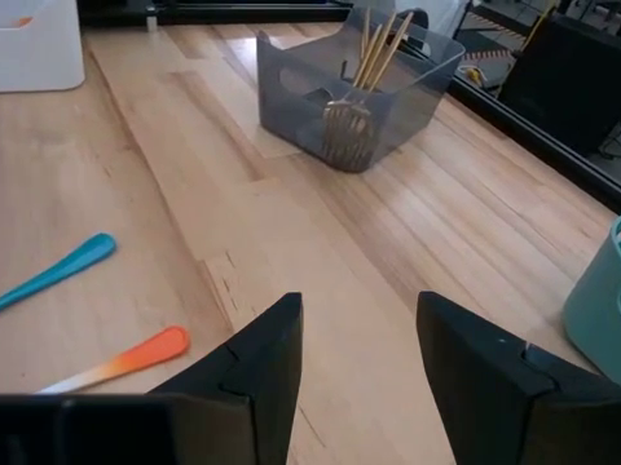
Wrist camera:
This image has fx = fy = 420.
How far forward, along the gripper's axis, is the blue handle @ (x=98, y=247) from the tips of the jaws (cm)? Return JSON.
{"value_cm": 14.7}
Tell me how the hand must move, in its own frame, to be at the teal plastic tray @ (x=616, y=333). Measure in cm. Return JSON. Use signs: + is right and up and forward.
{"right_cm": 15.7, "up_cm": -8.2, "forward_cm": 10.9}
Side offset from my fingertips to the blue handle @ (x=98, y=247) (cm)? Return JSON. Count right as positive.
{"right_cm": -15.4}
